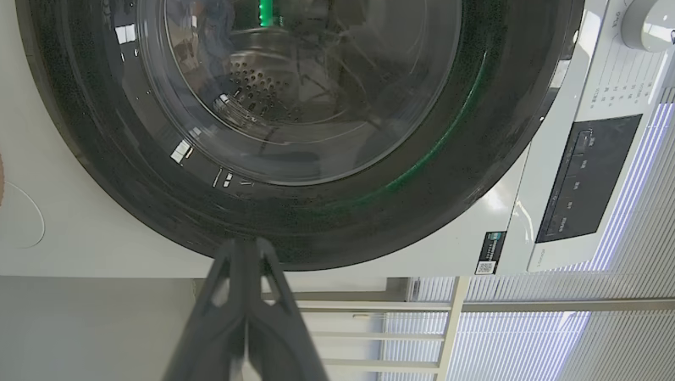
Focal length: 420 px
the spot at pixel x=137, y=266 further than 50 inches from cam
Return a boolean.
False

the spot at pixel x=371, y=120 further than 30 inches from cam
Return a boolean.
False

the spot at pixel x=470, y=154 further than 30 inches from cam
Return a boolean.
False

